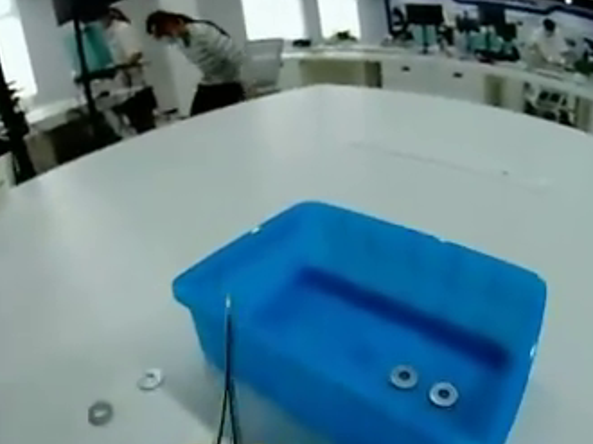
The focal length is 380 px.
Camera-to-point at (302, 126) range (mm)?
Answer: 678 millimeters
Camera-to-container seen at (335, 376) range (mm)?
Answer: 134 millimeters
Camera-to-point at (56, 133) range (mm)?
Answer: 2236 millimeters
